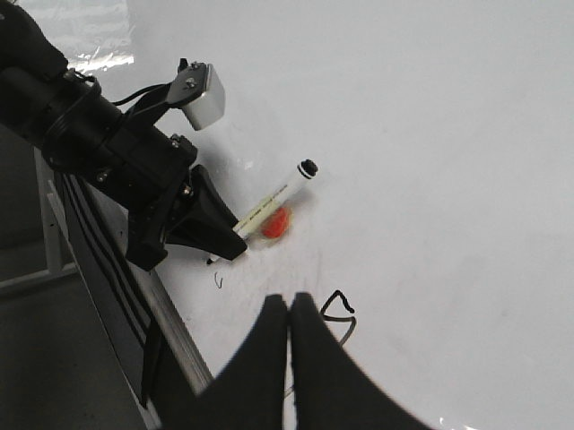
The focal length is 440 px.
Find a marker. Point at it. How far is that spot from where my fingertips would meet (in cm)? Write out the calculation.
Where the fingertips would meet: pixel (293, 324), depth ≈ 11.7 cm
Marker: pixel (308, 169), depth ≈ 36.4 cm
Ahead = object depth − fingertip depth = 36.4 − 11.7 = 24.7 cm
Right of the fingertips ≈ 1.4 cm
Down from the fingertips ≈ -6.2 cm
Straight-line distance = √(ahead² + right² + down²) = √(24.7² + 1.4² + (-6.2)²) = 25.5 cm
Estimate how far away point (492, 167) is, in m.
0.33
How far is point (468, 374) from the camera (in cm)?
29.1
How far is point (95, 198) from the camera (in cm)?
48.9
